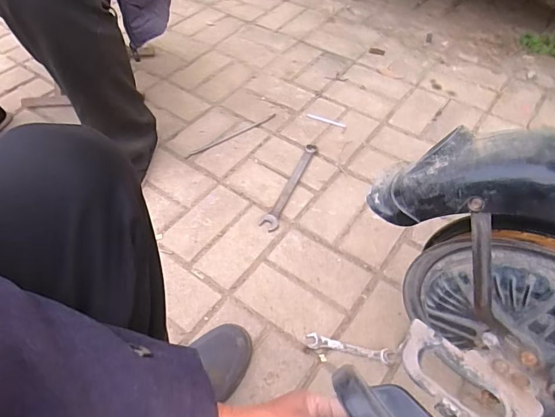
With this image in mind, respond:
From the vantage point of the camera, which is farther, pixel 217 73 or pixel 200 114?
pixel 217 73

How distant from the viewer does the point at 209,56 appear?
130.9 centimetres

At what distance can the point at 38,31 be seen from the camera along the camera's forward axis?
0.665 metres

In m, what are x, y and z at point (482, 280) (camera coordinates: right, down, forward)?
(0.190, 0.067, 0.383)

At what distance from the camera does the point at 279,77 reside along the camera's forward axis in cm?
122.6

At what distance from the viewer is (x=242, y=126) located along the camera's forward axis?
106.9cm

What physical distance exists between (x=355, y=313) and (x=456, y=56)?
0.966m

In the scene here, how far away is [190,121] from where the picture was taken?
109.2 centimetres

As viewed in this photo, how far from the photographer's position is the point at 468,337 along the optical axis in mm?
486

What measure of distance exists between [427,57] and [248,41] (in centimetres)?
57.8

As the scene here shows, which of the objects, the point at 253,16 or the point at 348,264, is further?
the point at 253,16

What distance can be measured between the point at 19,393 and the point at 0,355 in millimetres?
25

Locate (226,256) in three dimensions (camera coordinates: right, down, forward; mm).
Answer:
(-101, 96, 820)

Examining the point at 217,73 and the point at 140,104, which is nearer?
the point at 140,104

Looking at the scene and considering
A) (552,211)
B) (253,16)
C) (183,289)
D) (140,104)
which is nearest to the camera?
(552,211)

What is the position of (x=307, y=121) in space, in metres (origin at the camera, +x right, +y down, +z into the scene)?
(0.079, -0.227, 1.084)

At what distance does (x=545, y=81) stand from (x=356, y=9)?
2.210 feet

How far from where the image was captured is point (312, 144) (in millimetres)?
1012

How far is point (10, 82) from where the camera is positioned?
124.0 cm

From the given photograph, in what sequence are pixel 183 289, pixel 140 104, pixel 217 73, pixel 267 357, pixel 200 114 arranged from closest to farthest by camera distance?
1. pixel 267 357
2. pixel 183 289
3. pixel 140 104
4. pixel 200 114
5. pixel 217 73

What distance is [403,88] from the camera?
3.882 ft

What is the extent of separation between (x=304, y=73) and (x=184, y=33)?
48.8 centimetres

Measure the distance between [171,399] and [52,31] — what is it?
2.086 feet
